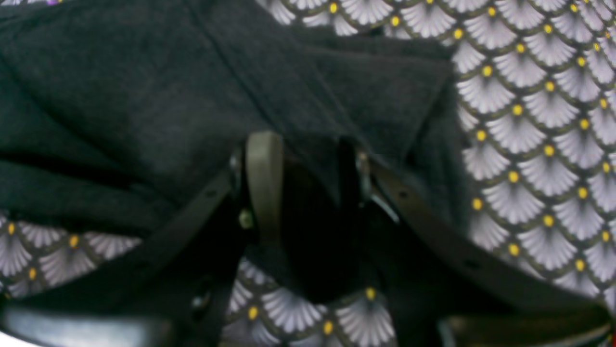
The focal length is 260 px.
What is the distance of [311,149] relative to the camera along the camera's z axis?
0.365 feet

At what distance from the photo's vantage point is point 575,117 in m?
0.154

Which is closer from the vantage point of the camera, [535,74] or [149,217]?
[149,217]

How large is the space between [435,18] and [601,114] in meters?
0.115

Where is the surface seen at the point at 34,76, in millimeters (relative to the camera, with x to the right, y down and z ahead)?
(-122, -43, 115)

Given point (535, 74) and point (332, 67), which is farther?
point (535, 74)

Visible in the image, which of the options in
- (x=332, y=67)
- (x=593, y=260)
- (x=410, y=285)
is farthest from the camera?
(x=593, y=260)

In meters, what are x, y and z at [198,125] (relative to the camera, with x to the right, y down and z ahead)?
(-0.047, -0.021, 0.113)

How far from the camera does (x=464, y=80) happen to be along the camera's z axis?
0.158m

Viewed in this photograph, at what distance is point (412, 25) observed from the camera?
16.2cm

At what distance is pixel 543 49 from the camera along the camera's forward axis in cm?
16.1

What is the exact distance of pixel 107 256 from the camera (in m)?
0.137

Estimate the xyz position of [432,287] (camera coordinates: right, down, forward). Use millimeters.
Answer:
(29, 27, 61)

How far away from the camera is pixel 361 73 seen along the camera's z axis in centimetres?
11.3

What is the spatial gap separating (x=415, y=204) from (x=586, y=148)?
154 millimetres

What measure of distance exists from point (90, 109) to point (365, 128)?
0.119 metres

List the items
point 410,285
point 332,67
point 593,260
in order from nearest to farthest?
point 410,285 → point 332,67 → point 593,260

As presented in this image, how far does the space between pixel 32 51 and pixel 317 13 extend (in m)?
0.143

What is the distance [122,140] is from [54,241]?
0.078 metres

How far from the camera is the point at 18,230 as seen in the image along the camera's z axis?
13.7 centimetres

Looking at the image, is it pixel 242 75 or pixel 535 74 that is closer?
pixel 242 75

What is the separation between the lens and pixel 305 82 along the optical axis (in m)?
0.113

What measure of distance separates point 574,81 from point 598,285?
0.389 feet
